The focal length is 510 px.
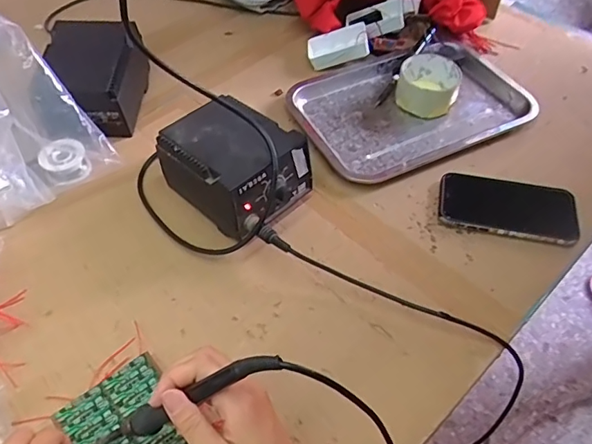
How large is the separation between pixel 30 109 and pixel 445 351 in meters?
0.502

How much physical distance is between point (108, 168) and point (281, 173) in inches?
9.39

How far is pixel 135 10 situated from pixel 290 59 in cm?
30.0

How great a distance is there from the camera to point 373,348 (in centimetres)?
49.8

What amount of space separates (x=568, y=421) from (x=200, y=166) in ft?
3.597

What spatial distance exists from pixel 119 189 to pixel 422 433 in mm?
434

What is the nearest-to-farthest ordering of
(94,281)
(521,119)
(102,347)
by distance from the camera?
(102,347) < (94,281) < (521,119)

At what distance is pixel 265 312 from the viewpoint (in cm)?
51.6

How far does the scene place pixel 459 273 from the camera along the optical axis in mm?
541

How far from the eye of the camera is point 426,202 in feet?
1.991

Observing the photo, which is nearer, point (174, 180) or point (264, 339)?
point (264, 339)

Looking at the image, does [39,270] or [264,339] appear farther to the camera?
[39,270]

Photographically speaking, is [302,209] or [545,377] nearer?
[302,209]

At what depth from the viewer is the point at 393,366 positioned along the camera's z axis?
1.599ft

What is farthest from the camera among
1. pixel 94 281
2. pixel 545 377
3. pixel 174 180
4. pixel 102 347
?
pixel 545 377

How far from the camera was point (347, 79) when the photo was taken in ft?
2.438

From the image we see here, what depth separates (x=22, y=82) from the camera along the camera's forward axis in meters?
0.542

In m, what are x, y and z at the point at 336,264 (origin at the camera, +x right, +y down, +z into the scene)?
(0.044, 0.046, 0.553)

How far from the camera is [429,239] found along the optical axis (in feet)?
1.885

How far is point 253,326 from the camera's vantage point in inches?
20.01

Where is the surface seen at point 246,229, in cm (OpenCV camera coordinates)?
(-5.3, 0.8, 54.4)

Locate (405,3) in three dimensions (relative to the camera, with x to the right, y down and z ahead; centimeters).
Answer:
(16.7, -33.2, 77.5)

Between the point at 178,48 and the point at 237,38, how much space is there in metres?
0.097
